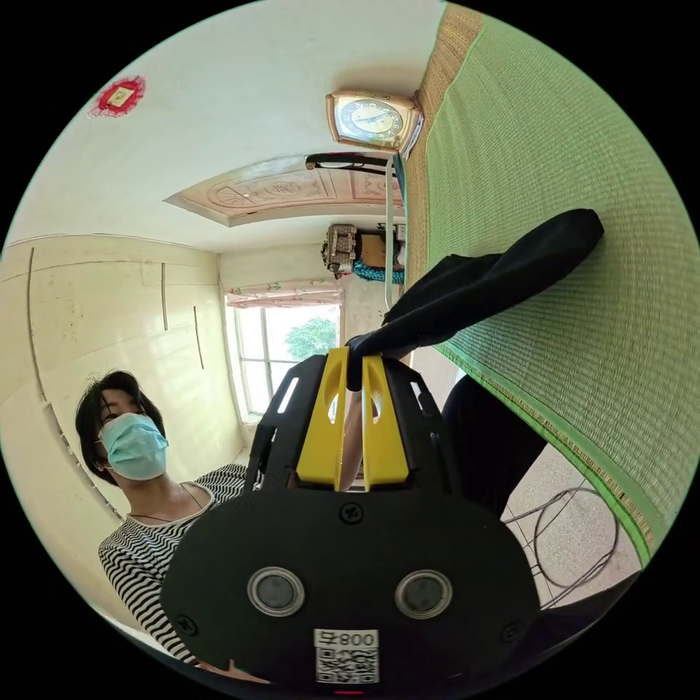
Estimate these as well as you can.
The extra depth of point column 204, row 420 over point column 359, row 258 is 2.1 feet.
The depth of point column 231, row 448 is 11.2 feet.
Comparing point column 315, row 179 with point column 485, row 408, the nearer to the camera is point column 485, row 408.
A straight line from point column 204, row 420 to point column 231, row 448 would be 3.3 feet long.
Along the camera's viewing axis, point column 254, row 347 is 11.4 feet out.
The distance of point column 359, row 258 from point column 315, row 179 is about 3.4 feet.
